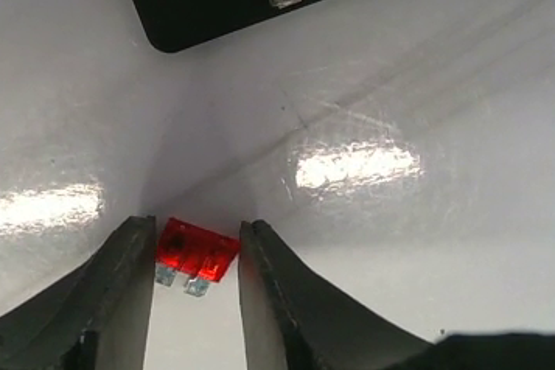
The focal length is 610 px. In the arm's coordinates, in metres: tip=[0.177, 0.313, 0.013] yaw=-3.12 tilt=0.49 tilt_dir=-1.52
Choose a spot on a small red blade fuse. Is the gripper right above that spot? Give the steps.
Small red blade fuse: pixel (195, 255)
Spot straight below the gripper: (184, 233)
Offset right in the picture ≈ 0.002 m
Offset up in the picture ≈ -0.005 m
Picture right, in the arm's axes = (cos(yaw), sin(yaw)) = (cos(-3.12), sin(-3.12)) = (-1.000, -0.022)
Picture up, in the arm's axes = (-sin(yaw), cos(yaw)) = (0.022, -1.000)
Move = offset right × picture right + offset up × picture up = 0.002 × (-1.000, -0.022) + (-0.005) × (0.022, -1.000) = (-0.002, 0.005) m
Target = tip + move = (0.177, 0.313) + (-0.002, 0.005) = (0.175, 0.318) m
Length of the move = √((-0.002)² + 0.005²) = 0.005 m
Lined up (within 0.02 m)? 0.005 < 0.02, so yes
